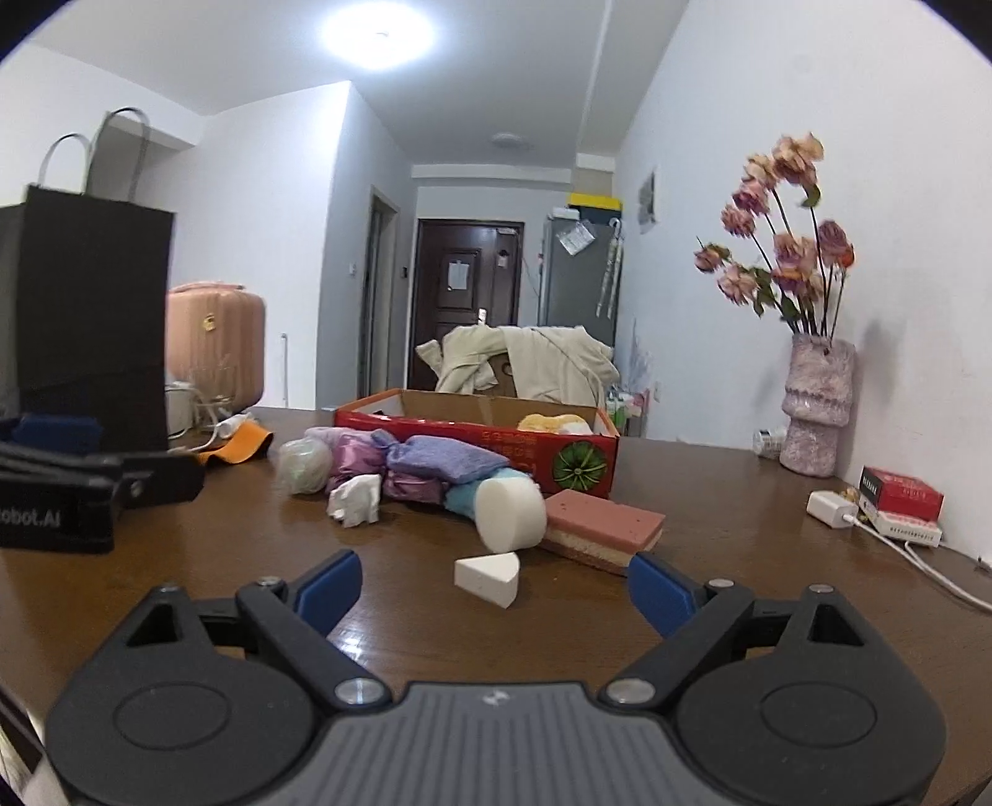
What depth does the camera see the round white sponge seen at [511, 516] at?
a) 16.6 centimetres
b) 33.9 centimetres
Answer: b) 33.9 centimetres
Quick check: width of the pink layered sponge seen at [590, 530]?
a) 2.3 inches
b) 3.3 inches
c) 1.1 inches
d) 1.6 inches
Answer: b) 3.3 inches
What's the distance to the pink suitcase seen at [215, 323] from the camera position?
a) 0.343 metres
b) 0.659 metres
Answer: b) 0.659 metres
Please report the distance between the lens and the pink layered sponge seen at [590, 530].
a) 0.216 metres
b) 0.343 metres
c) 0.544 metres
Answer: b) 0.343 metres
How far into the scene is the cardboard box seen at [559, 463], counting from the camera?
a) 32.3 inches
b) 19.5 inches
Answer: b) 19.5 inches
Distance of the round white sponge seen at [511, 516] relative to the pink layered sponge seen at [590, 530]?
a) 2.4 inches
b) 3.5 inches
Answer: a) 2.4 inches
